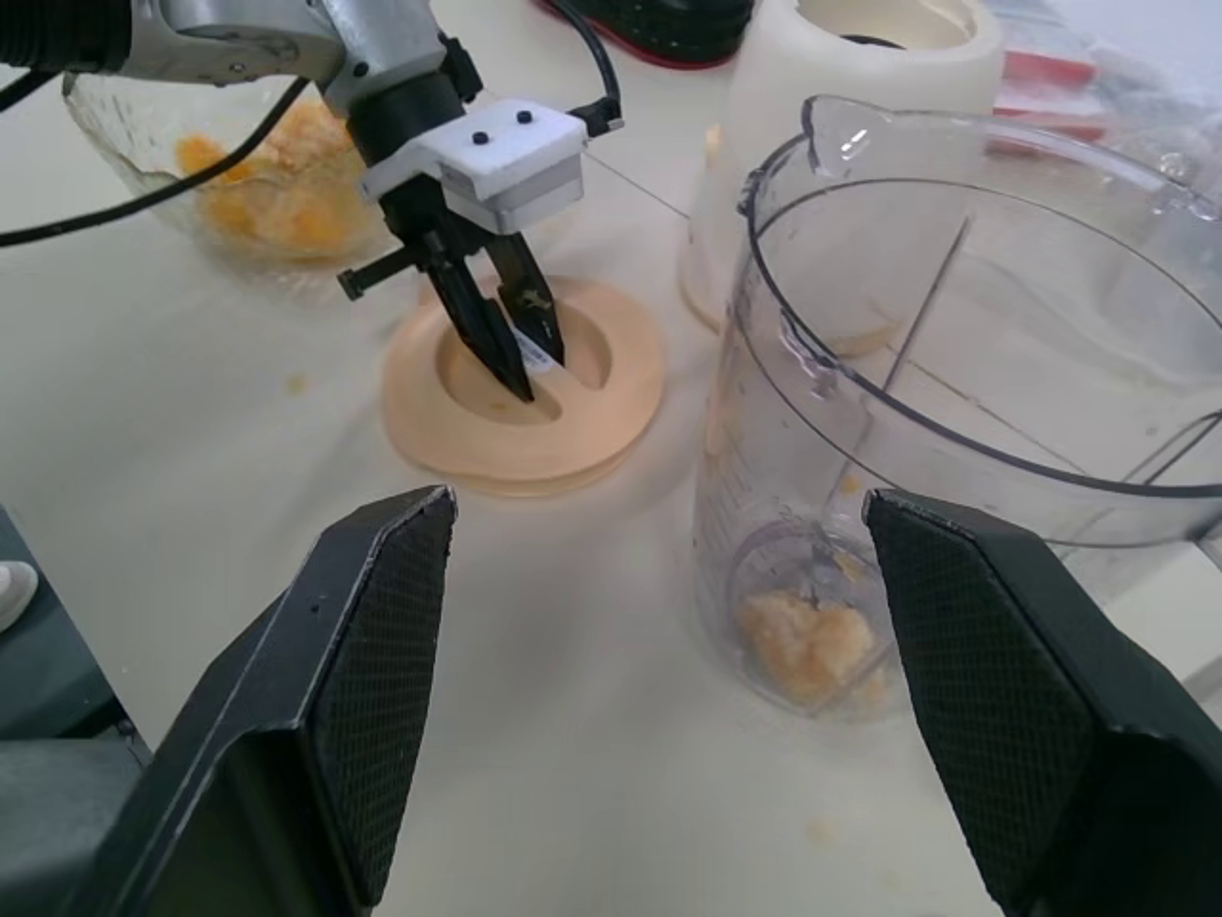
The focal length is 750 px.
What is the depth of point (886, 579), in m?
0.097
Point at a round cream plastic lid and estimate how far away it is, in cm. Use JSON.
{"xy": [455, 421], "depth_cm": 34.2}
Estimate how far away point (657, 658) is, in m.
0.294
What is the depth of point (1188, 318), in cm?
18.4
